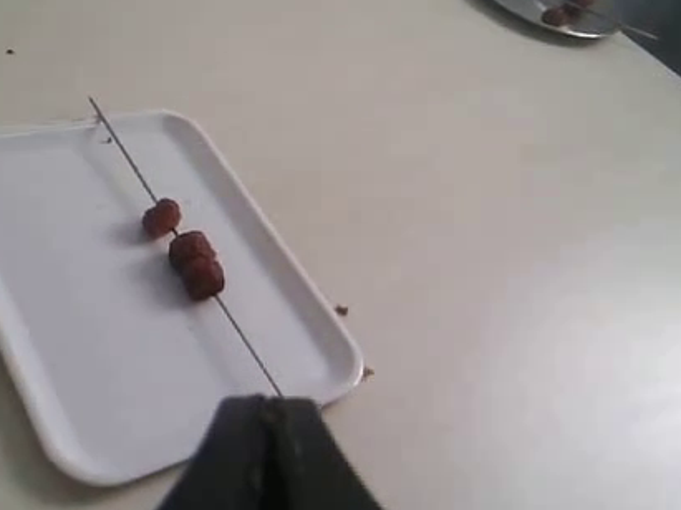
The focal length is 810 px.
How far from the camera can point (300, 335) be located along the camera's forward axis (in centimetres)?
49.6

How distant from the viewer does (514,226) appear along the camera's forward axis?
653 mm

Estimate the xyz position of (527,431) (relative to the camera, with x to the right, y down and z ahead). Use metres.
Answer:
(0.112, 0.106, 0.510)

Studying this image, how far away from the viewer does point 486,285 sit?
591mm

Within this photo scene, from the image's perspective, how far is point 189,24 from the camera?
69.6 centimetres

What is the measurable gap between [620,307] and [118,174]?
37.6 centimetres

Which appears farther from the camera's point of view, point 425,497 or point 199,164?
point 199,164

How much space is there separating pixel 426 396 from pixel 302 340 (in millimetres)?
82

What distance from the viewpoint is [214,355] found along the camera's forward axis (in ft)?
1.52

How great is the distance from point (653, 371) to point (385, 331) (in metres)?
0.20

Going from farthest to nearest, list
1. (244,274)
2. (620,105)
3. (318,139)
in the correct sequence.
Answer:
(620,105), (318,139), (244,274)

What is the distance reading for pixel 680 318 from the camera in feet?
2.10

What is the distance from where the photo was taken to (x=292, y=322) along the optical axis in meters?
0.50

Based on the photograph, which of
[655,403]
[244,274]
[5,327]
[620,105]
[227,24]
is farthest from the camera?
[620,105]

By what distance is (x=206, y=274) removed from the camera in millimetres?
477

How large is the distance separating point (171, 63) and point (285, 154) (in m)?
0.13

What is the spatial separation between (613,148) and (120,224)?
49.0 centimetres

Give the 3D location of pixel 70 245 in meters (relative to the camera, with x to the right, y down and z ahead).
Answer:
(-0.163, -0.005, 0.481)

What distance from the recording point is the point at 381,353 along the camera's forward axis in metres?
0.51

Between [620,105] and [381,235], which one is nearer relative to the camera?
[381,235]

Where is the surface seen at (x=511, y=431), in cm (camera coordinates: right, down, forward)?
(10.1, 10.6, 50.6)

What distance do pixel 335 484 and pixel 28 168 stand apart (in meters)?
0.47

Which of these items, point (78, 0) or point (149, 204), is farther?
point (78, 0)
